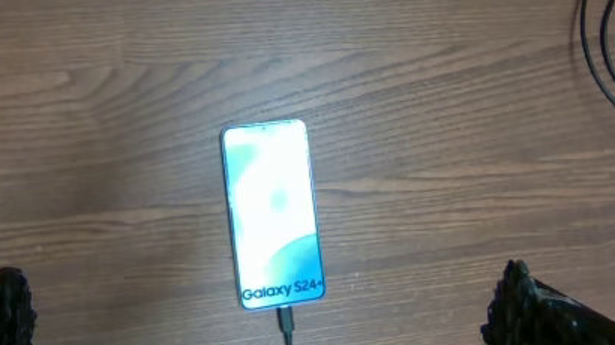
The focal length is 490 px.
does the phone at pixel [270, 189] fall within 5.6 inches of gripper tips no
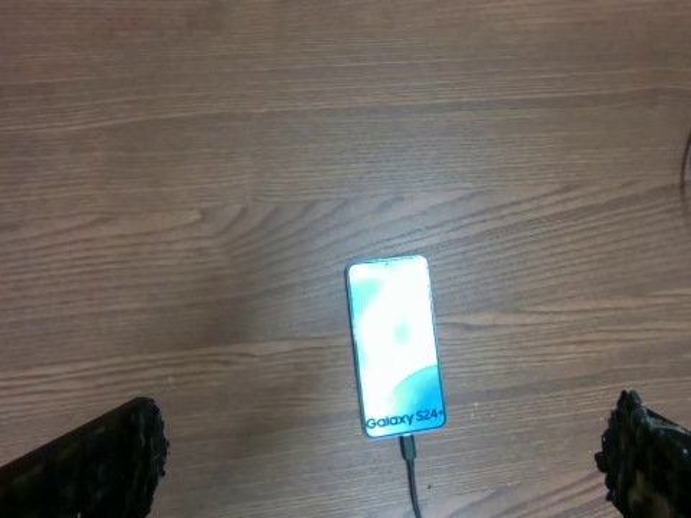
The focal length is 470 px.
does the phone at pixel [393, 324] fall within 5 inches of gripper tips no
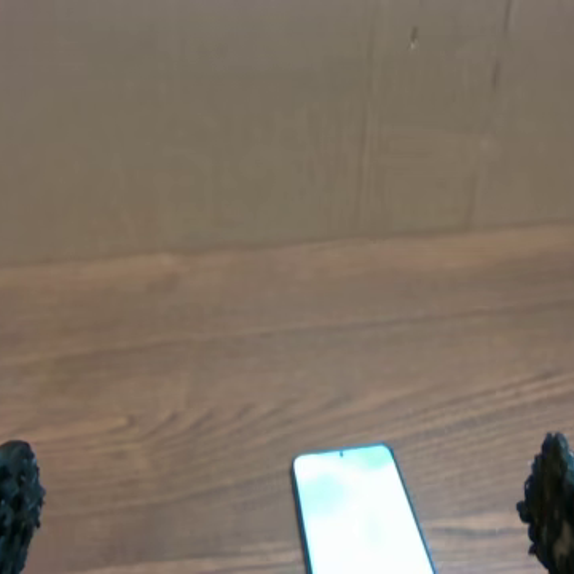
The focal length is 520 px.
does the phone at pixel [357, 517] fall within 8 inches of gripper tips no
